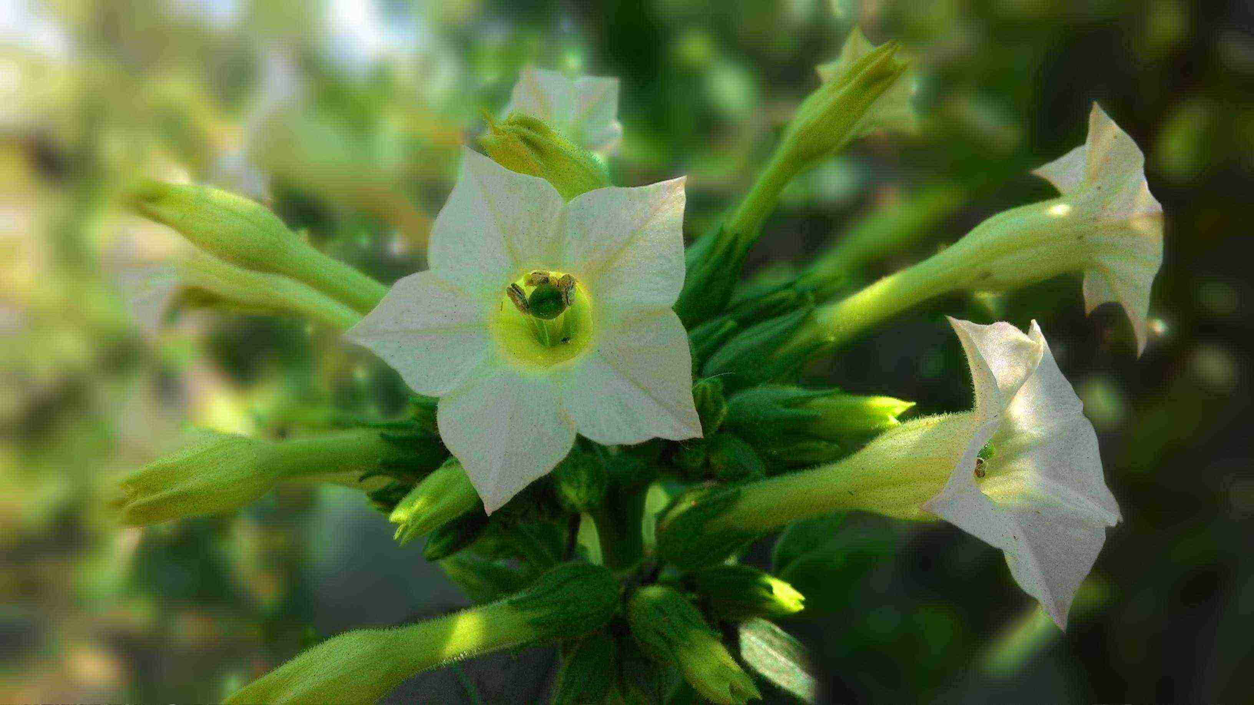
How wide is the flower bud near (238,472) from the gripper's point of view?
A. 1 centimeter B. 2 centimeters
A
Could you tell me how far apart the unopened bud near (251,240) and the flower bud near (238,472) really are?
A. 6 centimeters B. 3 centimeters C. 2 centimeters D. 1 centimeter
B
